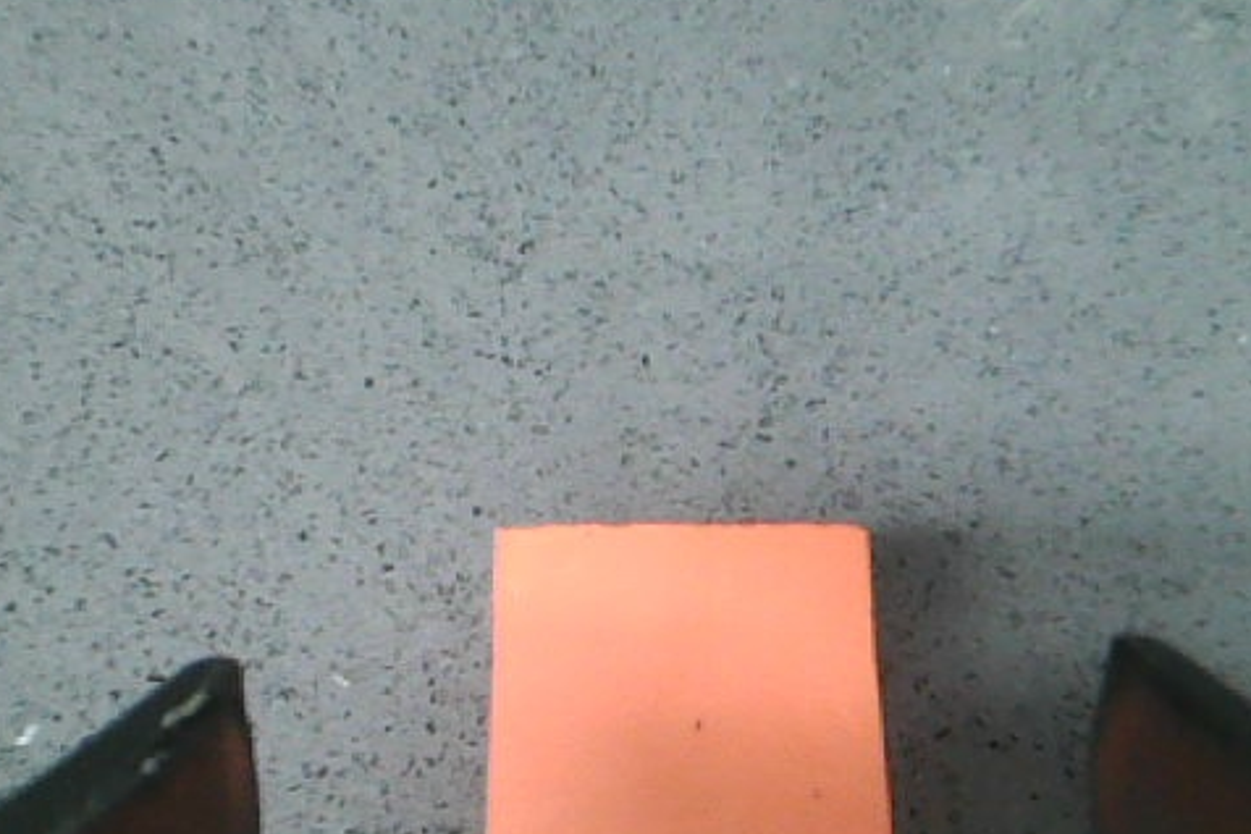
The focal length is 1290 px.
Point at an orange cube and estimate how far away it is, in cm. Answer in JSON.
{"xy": [688, 777], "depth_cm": 18.8}
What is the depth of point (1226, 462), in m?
0.280
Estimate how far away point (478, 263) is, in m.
0.294
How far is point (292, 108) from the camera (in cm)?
31.0
